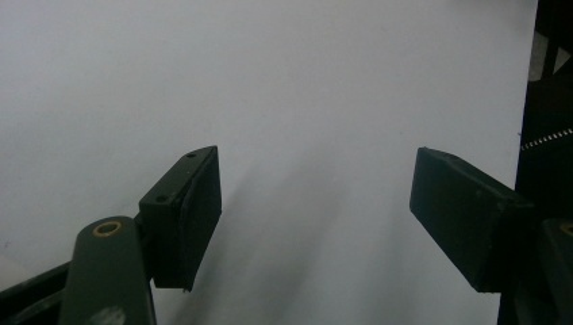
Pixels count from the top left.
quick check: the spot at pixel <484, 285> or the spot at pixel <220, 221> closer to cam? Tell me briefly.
The spot at pixel <484, 285>, it seems.
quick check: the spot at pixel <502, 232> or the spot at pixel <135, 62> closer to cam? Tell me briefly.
The spot at pixel <502, 232>, it seems.
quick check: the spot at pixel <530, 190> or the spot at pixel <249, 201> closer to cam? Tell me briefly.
The spot at pixel <249, 201>, it seems.
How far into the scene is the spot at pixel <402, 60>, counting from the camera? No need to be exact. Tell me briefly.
7 inches from the camera.
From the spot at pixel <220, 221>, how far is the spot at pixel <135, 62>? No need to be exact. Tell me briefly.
Looks like 4 inches.
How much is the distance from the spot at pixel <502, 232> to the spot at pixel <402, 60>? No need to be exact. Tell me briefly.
About 6 inches.
